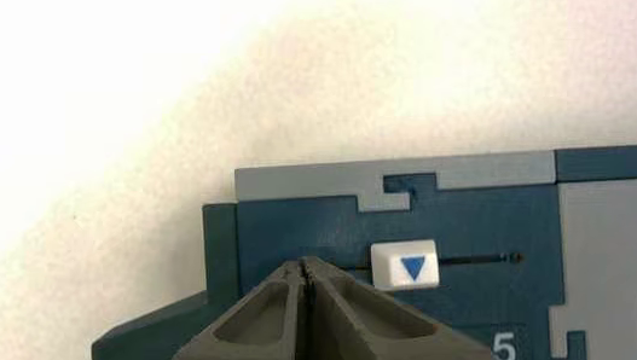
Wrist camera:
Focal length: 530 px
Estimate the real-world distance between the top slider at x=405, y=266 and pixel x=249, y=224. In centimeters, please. 4.8 cm
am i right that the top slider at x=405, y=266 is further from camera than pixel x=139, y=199 no
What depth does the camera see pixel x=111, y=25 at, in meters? 0.243 m
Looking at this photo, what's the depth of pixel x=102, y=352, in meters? 0.154 m
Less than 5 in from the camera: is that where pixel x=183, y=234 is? no
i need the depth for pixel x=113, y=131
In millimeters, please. 241 mm
